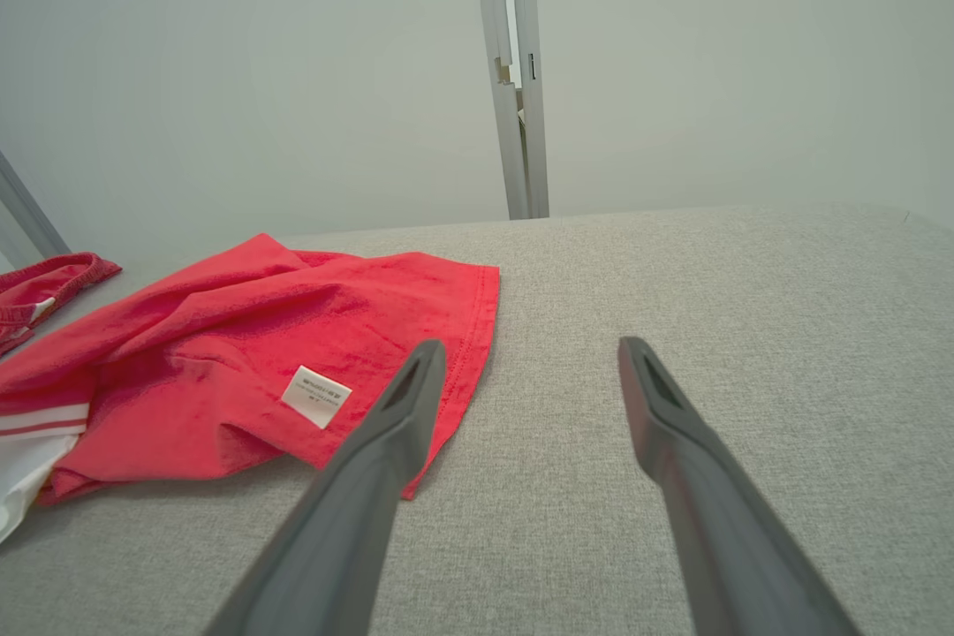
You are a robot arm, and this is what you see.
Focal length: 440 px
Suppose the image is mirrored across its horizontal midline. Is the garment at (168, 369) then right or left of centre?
left
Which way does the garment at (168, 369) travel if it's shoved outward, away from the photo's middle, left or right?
left
